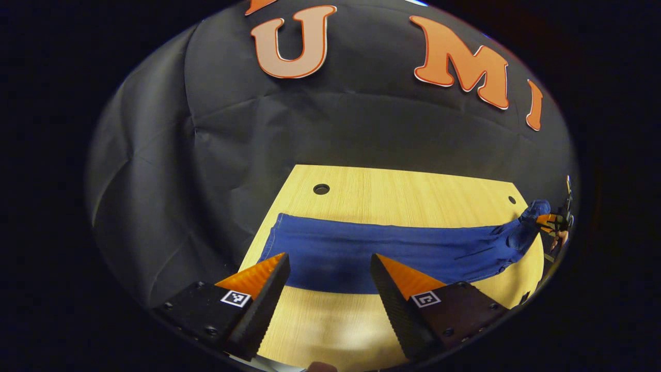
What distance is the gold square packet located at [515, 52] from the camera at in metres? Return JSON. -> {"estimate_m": null}
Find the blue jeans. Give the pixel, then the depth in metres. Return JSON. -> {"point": [392, 250], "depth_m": 0.356}
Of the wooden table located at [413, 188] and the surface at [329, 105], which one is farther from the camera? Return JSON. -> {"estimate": "wooden table located at [413, 188]"}
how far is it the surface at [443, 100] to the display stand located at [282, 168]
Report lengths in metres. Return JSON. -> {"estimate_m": null}
